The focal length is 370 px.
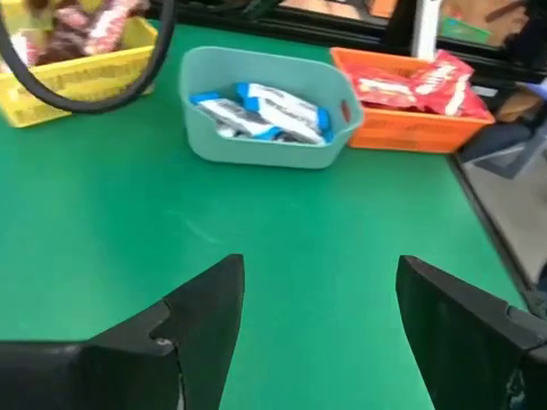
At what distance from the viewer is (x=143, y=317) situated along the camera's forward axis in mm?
67

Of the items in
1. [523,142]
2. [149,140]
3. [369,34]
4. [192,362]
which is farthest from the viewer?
[523,142]

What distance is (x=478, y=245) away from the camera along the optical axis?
1.090ft

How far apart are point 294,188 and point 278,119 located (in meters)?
0.06

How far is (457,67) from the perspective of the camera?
1.338ft

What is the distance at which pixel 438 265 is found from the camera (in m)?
0.31

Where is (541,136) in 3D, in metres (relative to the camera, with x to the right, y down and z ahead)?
(0.727, -0.187, 0.989)

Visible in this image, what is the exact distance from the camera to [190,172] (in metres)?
0.32

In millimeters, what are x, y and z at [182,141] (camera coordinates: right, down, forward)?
(-83, -58, 337)

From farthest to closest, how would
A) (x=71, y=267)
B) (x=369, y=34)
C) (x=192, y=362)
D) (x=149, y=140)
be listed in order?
1. (x=369, y=34)
2. (x=149, y=140)
3. (x=71, y=267)
4. (x=192, y=362)

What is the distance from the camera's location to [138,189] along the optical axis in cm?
29.2

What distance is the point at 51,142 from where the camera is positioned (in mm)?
304

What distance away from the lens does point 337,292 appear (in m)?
0.27

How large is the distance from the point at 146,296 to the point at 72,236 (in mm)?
70

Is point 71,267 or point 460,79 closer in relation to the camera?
point 71,267

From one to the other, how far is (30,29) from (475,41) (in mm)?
630

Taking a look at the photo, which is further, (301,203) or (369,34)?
(369,34)

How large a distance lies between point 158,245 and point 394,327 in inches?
7.05

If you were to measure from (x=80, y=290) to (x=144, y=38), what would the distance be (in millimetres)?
243

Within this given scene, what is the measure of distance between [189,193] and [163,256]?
6.3 cm

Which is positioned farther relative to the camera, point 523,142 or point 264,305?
point 523,142

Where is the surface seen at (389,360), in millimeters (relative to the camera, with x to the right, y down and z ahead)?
(78, 105, 245)

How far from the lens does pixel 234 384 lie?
0.22m
